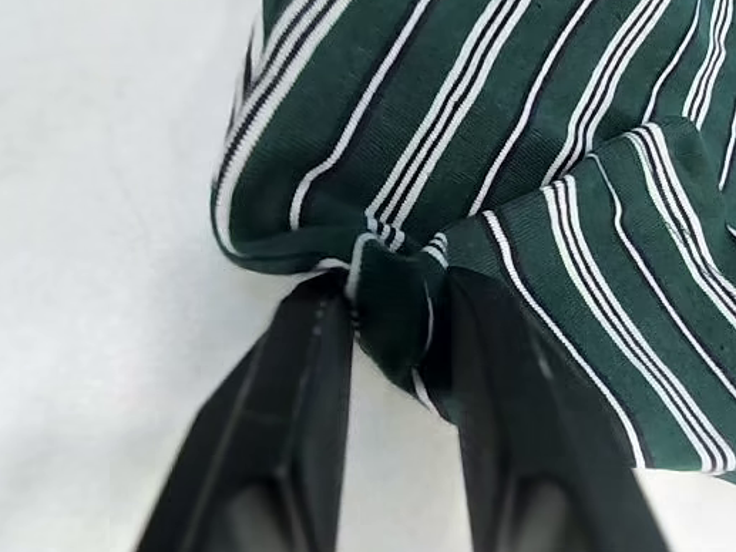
What's the z-distance of the surface at x=676, y=441 from the camera in meters? A rough figure will do. Format: JSON Answer: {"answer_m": 0.12}
Estimate, in the real 3D scene, the distance from the surface at x=318, y=142 to the surface at x=14, y=141. Measure in meters. A rough figure will do. Format: JSON Answer: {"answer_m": 0.07}
The surface at x=554, y=151 — depth in meters? A rough figure will do. Format: JSON Answer: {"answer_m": 0.13}
the depth at the surface at x=400, y=201 in meters? A rough figure will do. Format: JSON Answer: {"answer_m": 0.11}
How far does the surface at x=14, y=141 lie from the point of view of this shot in meters? A rough figure will do. Format: JSON Answer: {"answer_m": 0.10}
Give me the range from the camera to the surface at x=430, y=98. Measure in meters. A rough figure will do. Format: JSON Answer: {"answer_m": 0.11}
